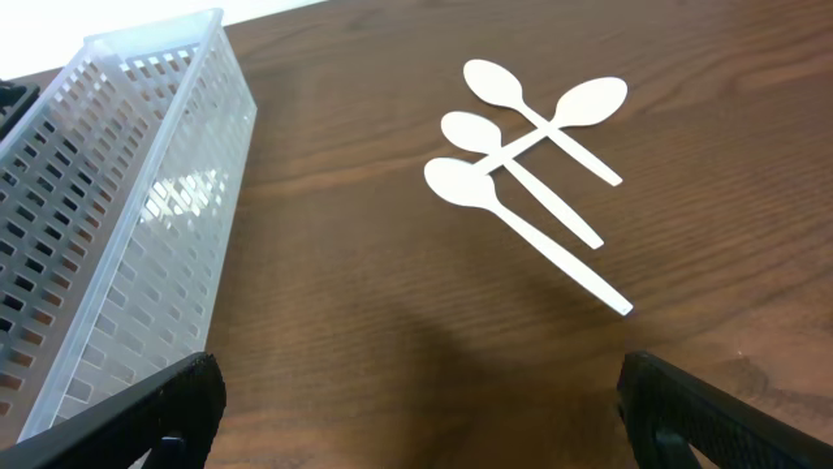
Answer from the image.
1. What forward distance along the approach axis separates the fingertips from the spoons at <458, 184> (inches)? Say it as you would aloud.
Eight inches.
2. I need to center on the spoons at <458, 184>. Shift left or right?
Right.
